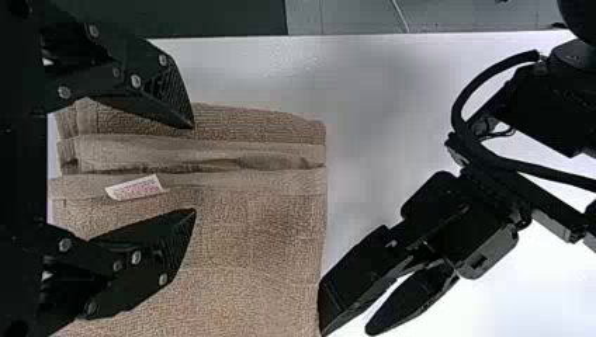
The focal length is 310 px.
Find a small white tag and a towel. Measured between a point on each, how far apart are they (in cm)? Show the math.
Small white tag: at (144, 187), depth ≈ 20.0 cm
Towel: at (246, 177), depth ≈ 22.0 cm
Gap across the image ≈ 6.4 cm
Depth gap = 22.0 - 20.0 = 2.0 cm
Total distance = sqrt(gap across the image^2 + depth gap^2) = sqrt(6.4^2 + 2.0^2) = 6.7 cm
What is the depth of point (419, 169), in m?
0.316
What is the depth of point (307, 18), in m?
1.075
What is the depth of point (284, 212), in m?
0.230
